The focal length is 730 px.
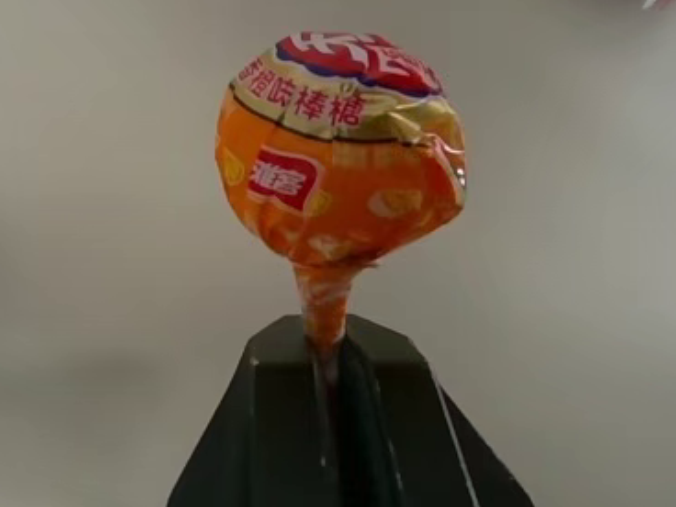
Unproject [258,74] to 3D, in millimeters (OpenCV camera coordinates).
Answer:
(-10, -21, 86)

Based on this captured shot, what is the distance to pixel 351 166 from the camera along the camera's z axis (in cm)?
8.0

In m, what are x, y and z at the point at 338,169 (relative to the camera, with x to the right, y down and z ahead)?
(0.000, -0.009, 0.080)

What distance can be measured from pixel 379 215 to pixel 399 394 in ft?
0.07

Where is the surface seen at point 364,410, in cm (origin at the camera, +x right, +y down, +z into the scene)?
(0.3, 1.6, 7.6)

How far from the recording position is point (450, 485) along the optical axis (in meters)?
0.07

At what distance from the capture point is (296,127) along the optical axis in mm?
81

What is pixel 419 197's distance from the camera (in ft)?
0.27

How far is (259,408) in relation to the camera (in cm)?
7.3

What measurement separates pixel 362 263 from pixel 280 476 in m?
0.03

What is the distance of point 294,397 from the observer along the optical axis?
0.249 feet

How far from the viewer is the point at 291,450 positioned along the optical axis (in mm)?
67

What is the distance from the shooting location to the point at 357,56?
87 mm

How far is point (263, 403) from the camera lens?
0.07 metres
